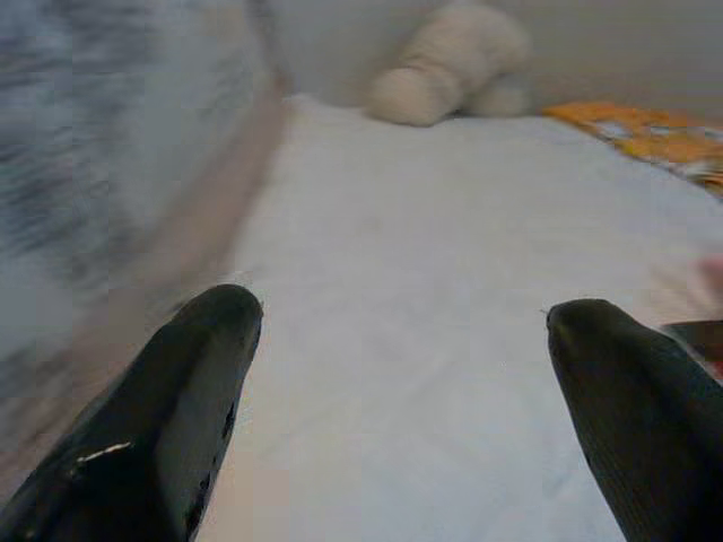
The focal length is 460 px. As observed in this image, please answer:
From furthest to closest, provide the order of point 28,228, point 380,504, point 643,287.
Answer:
point 643,287, point 380,504, point 28,228

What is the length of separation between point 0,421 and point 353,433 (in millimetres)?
211

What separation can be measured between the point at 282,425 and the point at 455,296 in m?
0.25

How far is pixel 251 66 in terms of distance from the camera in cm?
89.9

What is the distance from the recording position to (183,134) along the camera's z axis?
49.4cm

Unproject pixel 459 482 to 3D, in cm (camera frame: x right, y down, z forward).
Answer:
(6.4, 14.5, 31.6)

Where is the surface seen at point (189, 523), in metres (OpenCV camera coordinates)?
(-0.027, 0.038, 0.069)

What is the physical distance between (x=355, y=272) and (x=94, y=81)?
0.31 meters

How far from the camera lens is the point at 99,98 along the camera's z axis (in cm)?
32.1

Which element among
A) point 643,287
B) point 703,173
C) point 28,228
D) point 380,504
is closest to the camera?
point 28,228

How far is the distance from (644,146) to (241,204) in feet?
3.19

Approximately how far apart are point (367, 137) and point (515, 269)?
533 mm

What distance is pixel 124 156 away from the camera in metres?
0.35

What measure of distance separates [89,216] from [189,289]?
15.6 centimetres

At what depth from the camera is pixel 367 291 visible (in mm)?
499

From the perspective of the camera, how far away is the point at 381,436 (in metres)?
0.34

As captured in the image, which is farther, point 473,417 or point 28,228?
point 473,417

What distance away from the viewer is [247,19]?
89.8 cm

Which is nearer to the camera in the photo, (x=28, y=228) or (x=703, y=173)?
(x=28, y=228)

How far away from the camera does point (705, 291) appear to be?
0.56 m

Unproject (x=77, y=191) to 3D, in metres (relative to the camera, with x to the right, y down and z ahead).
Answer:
(-0.178, -0.049, 0.283)

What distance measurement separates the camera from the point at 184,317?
0.273 feet

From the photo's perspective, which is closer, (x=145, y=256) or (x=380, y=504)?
(x=380, y=504)
